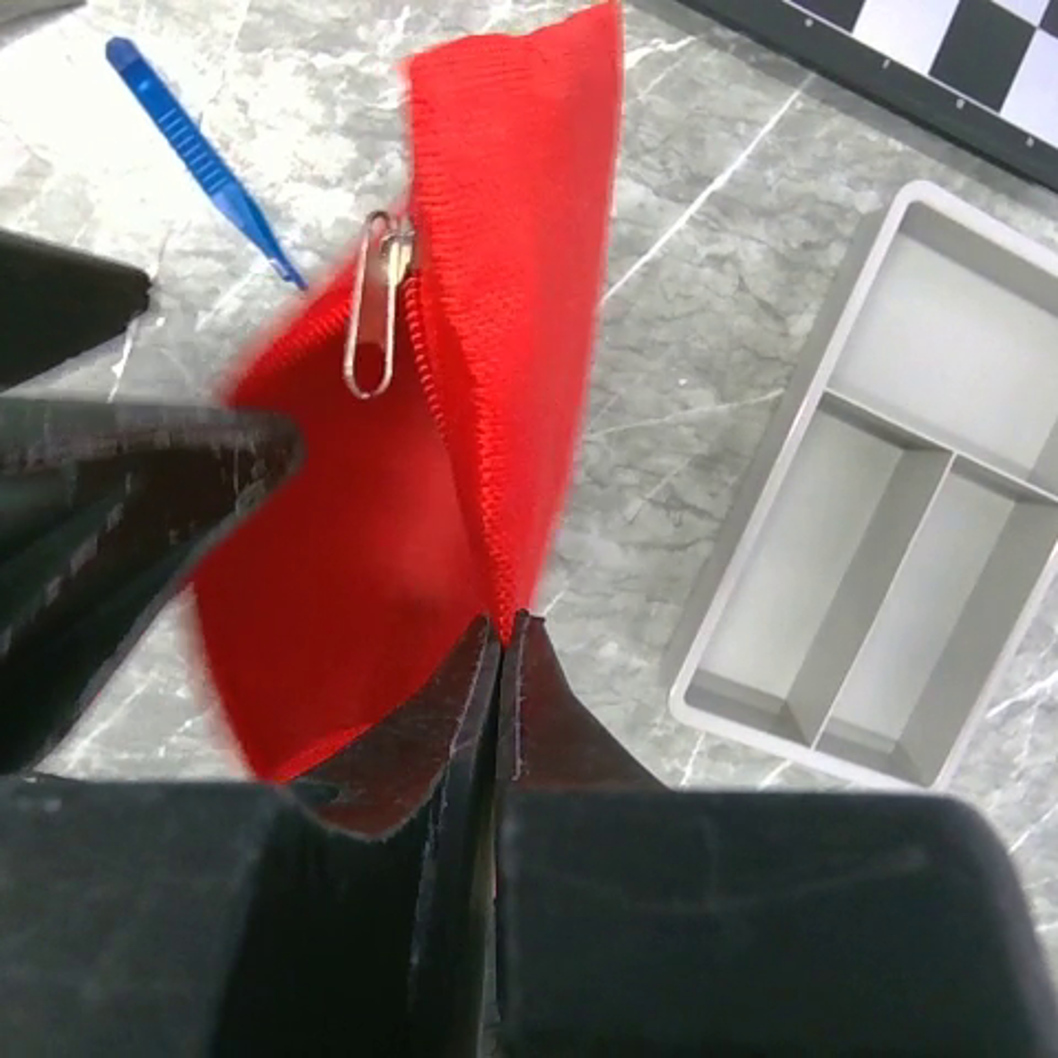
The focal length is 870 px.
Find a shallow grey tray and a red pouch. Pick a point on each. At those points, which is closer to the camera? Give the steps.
Shallow grey tray: pixel (957, 406), depth ≈ 38.9 cm
Red pouch: pixel (415, 519), depth ≈ 17.7 cm
Compare the depths: 17.7 < 38.9
Closer: red pouch
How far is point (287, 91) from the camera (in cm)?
32.2
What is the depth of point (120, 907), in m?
0.03
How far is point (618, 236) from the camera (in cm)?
35.1
